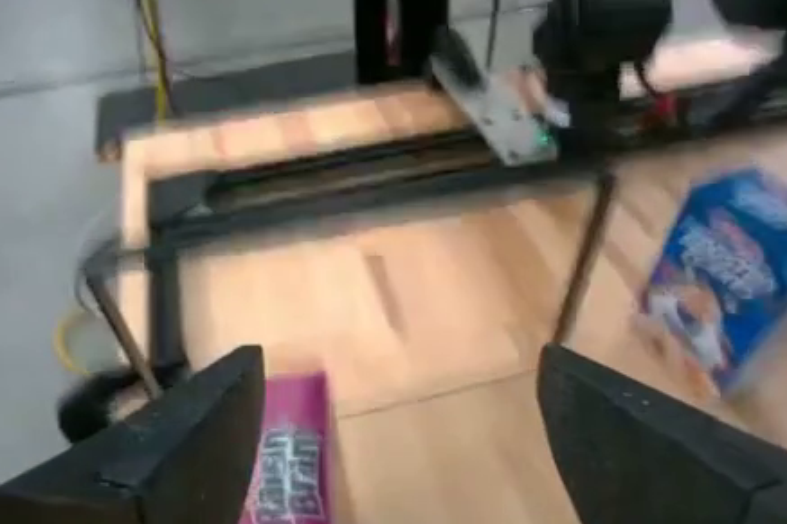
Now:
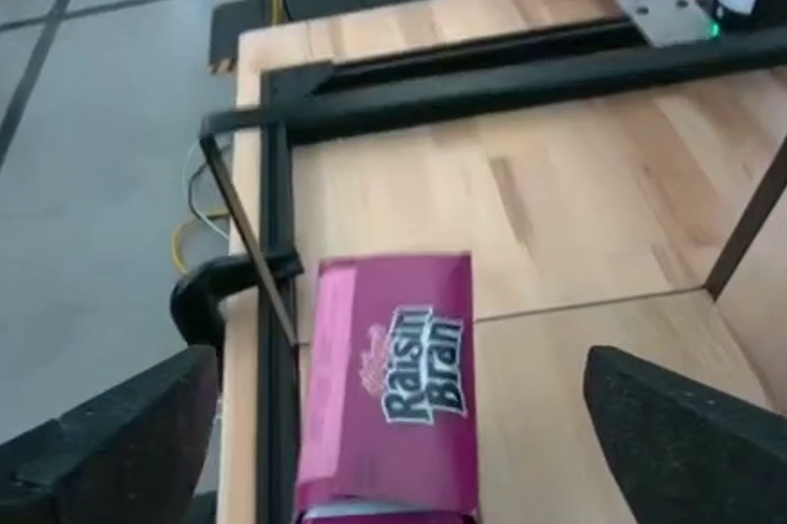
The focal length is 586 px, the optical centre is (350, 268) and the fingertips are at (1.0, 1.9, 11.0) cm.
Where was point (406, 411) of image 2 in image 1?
[272, 522]
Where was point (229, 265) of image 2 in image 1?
[115, 378]
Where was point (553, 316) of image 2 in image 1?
[418, 404]
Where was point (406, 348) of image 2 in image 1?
[272, 466]
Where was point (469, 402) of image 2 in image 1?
[326, 506]
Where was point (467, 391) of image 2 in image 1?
[326, 495]
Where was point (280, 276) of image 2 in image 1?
[167, 383]
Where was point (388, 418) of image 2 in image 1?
out of view
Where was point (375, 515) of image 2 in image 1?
out of view
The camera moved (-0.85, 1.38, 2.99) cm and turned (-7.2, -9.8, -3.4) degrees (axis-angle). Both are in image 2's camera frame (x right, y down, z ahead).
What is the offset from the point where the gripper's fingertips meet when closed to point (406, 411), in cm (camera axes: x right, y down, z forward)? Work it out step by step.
Match in image 1: (272, 522)
Lens distortion: small
Corrected for the turn = (272, 522) rotated by (7.2, 9.8, 3.4) degrees = (362, 435)
Shift in x = 362 − 406 = -44 px
Pixels from centre = 362 − 350 = 12 px
Depth = (focal length × move right − pixels from centre × move ahead) ÷ shift = (586 × (-0.85) − 12 × 2.99) ÷ (-44) = (-498.1 − 35.88) ÷ (-44) = -533.98 ÷ (-44) = 12.1 cm
Right of the camera = (x − centre x) × depth ÷ focal length = (406 − 350) × 12.1 ÷ 586 = 1.2 cm
Down from the camera = (y − centre y) × depth ÷ focal length = (411 − 268) × 12.1 ÷ 586 = 3.0 cm
From the fingertips = (right, down, depth) − fingertips = (1.2, 3.0, 12.1) − (1.0, 1.9, 11.0) = (0.2, 1.1, 1.1) cm
Between the fingers? maybe
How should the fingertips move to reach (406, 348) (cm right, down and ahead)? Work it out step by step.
Match in image 1: (272, 466)
Lens distortion: small
Corrected for the turn = (272, 466) rotated by (7.2, 9.8, 3.4) degrees = (365, 384)
Shift in x = 365 − 406 = -41 px
Pixels from centre = 365 − 350 = 15 px
Depth = (focal length × move right − pixels from centre × move ahead) ÷ shift = (586 × (-0.85) − 15 × 2.99) ÷ (-41) = (-498.1 − 44.85) ÷ (-41) = -542.95 ÷ (-41) = 13.2 cm
Right of the camera = (x − centre x) × depth ÷ focal length = (406 − 350) × 13.2 ÷ 586 = 1.3 cm
Down from the camera = (y − centre y) × depth ÷ focal length = (348 − 268) × 13.2 ÷ 586 = 1.8 cm
From the fingertips = (right, down, depth) − fingertips = (1.3, 1.8, 13.2) − (1.0, 1.9, 11.0) = (0.3, -0.1, 2.2) cm
Between the fingers? no
